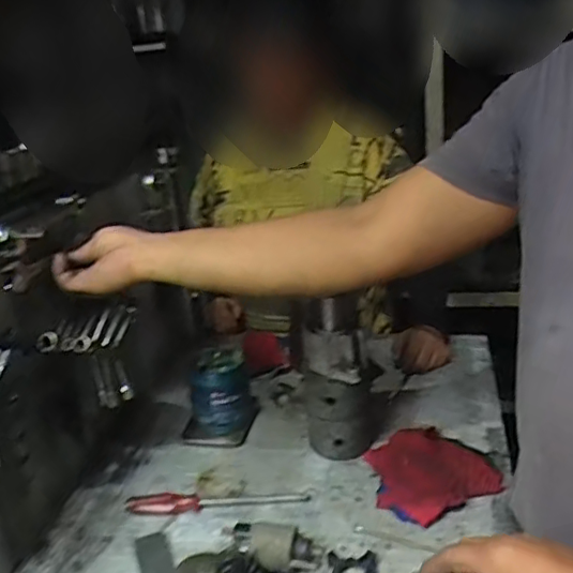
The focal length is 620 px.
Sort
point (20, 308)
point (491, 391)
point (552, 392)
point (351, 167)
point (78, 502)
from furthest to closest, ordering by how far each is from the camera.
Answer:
1. point (351, 167)
2. point (491, 391)
3. point (78, 502)
4. point (20, 308)
5. point (552, 392)

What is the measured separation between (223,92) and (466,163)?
4.098 ft

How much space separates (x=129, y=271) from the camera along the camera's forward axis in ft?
2.332

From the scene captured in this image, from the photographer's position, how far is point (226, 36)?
5.405 ft

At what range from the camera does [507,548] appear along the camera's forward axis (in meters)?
0.421

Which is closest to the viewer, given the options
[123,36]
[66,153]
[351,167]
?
[351,167]

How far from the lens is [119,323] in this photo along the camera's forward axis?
78.9 cm

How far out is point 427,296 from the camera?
1.706 metres

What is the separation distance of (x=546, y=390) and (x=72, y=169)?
6.062 ft

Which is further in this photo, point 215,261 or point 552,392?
point 215,261

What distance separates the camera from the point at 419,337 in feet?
3.579

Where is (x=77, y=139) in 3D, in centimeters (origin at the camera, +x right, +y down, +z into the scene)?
(-69.0, -48.5, 204.4)

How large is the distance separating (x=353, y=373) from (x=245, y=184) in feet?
1.880

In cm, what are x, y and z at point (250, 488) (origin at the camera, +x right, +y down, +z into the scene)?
(-5.0, 27.8, 84.7)

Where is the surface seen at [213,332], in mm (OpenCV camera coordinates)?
(-151, 96, 1279)

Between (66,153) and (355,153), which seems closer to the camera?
(355,153)

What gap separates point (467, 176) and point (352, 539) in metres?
0.442

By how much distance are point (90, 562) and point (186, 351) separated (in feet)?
1.614

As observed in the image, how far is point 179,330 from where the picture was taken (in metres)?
1.166

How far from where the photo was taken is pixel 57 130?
6.683ft

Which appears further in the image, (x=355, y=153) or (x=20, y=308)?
(x=355, y=153)

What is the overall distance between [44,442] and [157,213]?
442mm

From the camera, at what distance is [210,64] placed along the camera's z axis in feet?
5.687
